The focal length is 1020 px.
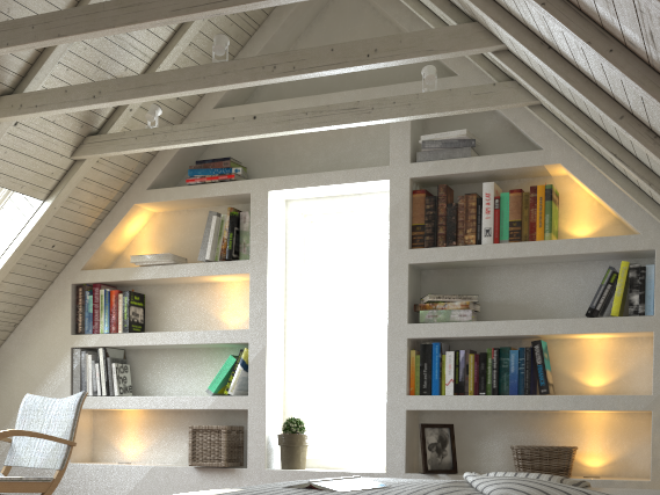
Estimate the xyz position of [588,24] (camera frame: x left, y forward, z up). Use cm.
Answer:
(-51, 219, 43)

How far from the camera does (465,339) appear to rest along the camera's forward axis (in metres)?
4.61

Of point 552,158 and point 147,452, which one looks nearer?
point 552,158

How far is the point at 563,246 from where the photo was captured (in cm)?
442

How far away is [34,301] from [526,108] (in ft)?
8.96

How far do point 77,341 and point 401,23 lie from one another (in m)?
2.22

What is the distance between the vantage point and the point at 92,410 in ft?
17.7

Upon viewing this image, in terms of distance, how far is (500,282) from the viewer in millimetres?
4705

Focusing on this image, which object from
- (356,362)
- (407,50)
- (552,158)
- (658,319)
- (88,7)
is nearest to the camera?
(88,7)

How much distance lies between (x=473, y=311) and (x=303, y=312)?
36.6 inches

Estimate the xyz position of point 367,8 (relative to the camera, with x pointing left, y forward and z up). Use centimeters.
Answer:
(-17, 517, 110)

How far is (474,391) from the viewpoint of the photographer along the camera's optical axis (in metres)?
4.49

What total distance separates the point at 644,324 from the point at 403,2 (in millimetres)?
1625

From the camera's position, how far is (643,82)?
213cm

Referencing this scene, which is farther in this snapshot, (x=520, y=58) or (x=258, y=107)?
(x=258, y=107)

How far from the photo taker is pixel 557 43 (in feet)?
8.95

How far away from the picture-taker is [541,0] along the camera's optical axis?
7.34ft

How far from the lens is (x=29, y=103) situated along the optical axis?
416 centimetres

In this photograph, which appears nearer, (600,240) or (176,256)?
(600,240)

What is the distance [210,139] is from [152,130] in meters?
0.30

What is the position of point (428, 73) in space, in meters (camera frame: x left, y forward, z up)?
(-0.38, 4.24, 0.66)

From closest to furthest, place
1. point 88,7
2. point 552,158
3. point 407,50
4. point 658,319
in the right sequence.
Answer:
point 88,7 → point 407,50 → point 658,319 → point 552,158

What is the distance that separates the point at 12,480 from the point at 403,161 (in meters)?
2.21
